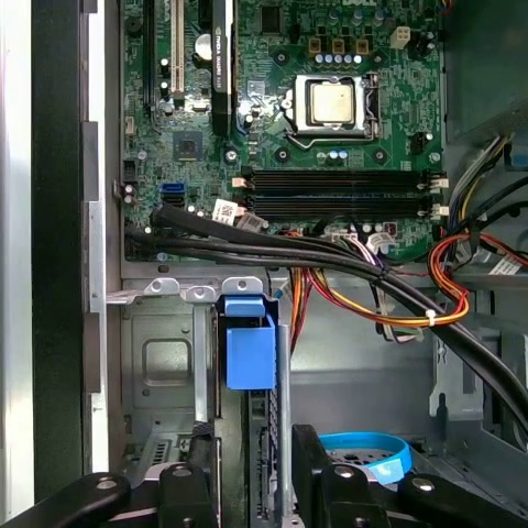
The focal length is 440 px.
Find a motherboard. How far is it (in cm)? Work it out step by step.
Location: (278, 116)
Opposite edges: (123, 129), (440, 129)
Size in pixels = 440 − 123 = 317 px
Actual size ≈ 24.2 cm
Depth = focal length × actual size ÷ size in pixels = 440 × 24.2 ÷ 317 = 33.6 cm
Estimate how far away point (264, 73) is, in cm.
32.8
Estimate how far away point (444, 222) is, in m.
0.330
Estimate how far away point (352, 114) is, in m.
0.326
